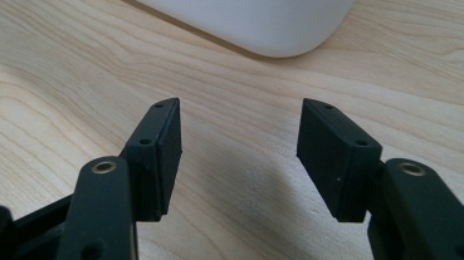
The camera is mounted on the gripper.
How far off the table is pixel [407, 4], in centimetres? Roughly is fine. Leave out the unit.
0
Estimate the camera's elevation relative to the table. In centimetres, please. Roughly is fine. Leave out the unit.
12
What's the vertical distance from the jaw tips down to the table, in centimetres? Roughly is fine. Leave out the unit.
2
